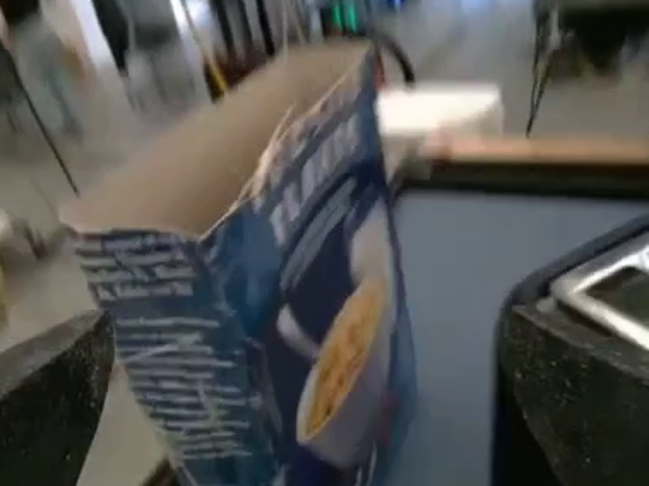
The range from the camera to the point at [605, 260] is 264 mm.
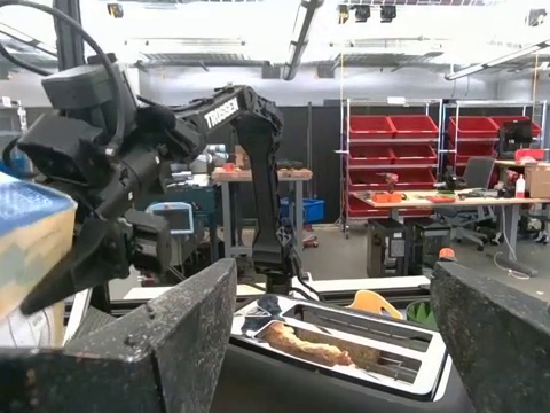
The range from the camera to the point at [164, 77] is 4460 mm.
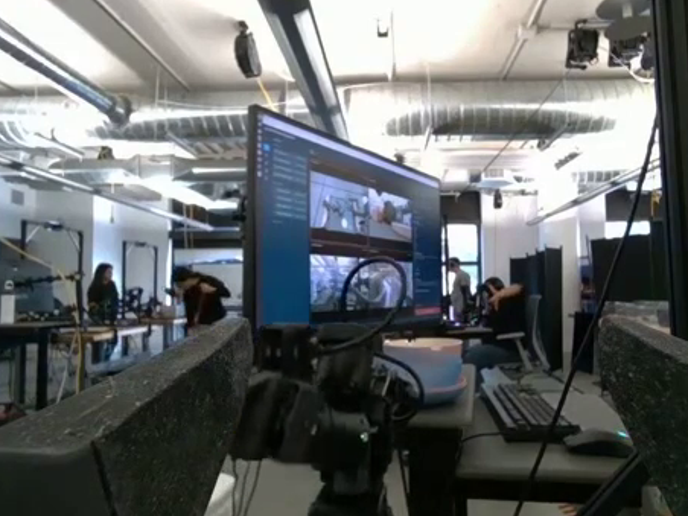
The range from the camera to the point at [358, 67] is 3896 mm.
